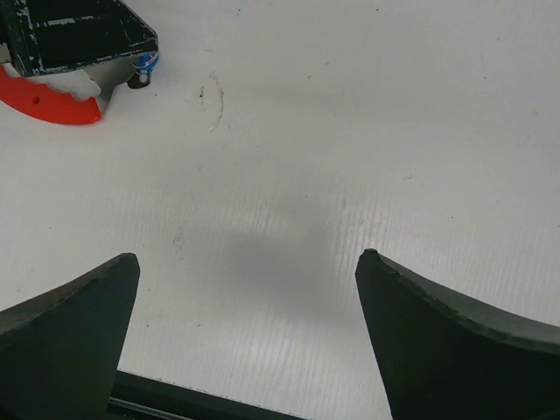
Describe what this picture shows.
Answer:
Two dark gripper fingers reach over a mostly bare, marked white surface, with a scuffed black object and a curved red part at the upper left and a dark edge along the bottom.
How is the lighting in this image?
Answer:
Dim and soft, with faint shadows
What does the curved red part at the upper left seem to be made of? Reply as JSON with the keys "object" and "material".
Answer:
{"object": "curved red part", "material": "plastic"}
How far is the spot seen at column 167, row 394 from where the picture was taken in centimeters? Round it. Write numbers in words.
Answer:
thirty centimetres
